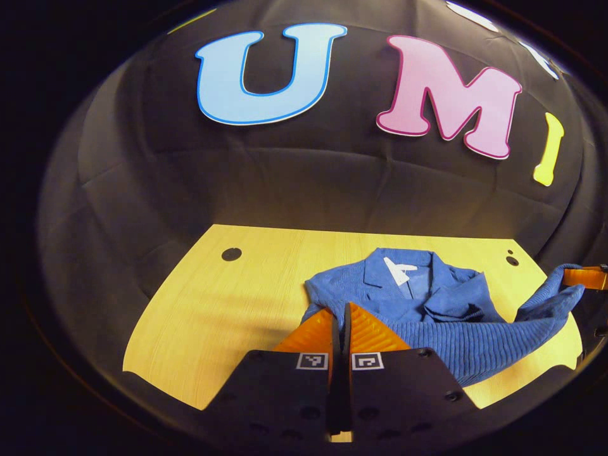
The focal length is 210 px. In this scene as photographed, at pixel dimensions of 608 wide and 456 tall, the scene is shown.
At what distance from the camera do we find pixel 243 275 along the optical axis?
44.7cm

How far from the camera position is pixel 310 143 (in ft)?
1.339

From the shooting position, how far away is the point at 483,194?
390 mm

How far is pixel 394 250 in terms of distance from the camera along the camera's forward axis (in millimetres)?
466

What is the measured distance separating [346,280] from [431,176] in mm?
346

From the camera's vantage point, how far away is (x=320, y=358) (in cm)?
7.0

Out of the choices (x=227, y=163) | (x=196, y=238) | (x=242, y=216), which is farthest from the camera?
(x=196, y=238)

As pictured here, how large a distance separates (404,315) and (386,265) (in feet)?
0.506

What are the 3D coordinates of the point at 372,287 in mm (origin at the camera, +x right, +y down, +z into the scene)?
(138, 141, 381)

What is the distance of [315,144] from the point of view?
1.335 feet

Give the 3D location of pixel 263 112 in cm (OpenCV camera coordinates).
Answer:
(-9.6, -27.1, 35.5)

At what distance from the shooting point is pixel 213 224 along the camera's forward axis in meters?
0.647

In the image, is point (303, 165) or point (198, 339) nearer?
point (198, 339)

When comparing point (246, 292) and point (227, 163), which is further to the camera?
point (227, 163)

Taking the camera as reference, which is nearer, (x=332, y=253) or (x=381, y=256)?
(x=381, y=256)

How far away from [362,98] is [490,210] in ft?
1.674

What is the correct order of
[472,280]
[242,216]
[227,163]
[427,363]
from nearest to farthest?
[427,363] → [472,280] → [227,163] → [242,216]

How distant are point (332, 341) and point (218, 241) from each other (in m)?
0.556

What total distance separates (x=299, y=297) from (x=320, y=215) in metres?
0.265

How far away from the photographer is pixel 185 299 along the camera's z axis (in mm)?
378

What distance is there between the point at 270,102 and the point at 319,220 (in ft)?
1.210

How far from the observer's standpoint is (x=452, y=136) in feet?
1.020

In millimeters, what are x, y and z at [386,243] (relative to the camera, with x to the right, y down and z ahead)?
(230, 50, 531)
